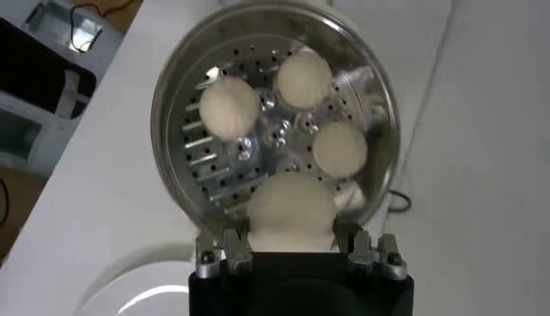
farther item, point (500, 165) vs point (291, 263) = Point (500, 165)
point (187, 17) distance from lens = 52.2 centimeters
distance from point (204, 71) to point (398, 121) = 25.9 centimeters
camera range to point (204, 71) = 37.6 centimeters
